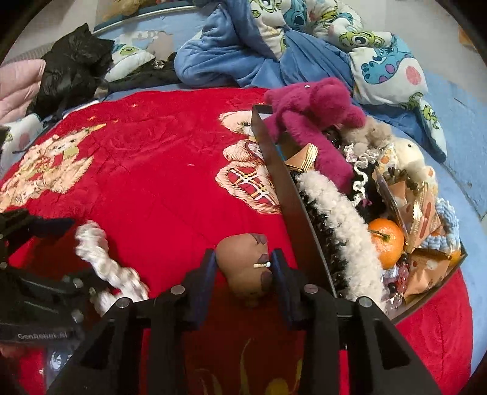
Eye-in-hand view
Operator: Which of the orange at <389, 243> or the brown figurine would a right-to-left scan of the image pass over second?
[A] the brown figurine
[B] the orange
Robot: A
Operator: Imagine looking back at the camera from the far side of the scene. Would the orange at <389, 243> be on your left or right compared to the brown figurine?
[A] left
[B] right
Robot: A
